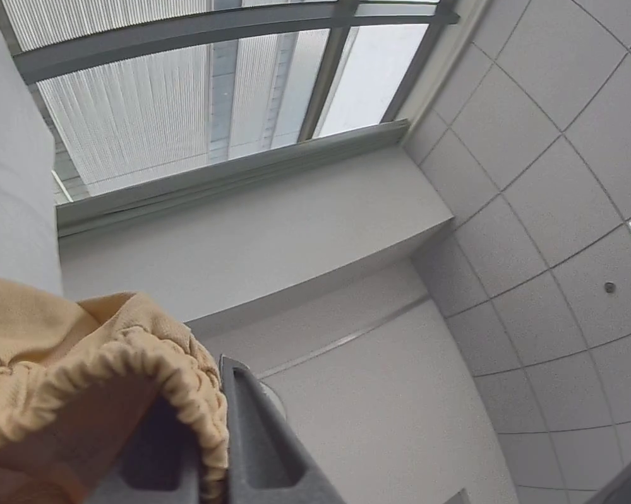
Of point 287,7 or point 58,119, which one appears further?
point 287,7

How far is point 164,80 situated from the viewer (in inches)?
49.96

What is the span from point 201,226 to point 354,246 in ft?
3.472

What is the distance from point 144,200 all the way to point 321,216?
1201mm

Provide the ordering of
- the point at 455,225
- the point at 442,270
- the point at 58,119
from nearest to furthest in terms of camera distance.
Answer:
the point at 58,119 → the point at 455,225 → the point at 442,270

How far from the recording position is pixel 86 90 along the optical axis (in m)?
1.059

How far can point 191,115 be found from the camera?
61.49 inches

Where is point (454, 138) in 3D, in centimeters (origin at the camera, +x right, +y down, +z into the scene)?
(110.3, -81.5, 245.3)

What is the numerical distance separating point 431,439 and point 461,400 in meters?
0.474

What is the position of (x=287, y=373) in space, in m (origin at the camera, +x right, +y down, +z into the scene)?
(-0.186, 0.975, 2.638)

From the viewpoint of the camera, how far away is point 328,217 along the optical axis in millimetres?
2350

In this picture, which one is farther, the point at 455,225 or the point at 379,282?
the point at 379,282

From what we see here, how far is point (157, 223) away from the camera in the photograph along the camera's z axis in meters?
1.887

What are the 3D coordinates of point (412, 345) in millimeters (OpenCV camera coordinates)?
(913, 862, 3111)

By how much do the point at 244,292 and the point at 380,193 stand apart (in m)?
1.326

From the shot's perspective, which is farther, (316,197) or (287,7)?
(316,197)

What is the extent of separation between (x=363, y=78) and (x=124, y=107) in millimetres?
1596

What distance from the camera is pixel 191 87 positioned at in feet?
4.569

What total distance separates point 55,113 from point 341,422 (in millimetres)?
2934

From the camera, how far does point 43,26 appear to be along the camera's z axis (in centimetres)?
75.6

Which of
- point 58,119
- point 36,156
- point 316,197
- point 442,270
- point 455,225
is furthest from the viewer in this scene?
point 442,270

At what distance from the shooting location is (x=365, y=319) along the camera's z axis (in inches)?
118.77

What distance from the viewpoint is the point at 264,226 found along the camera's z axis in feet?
7.059
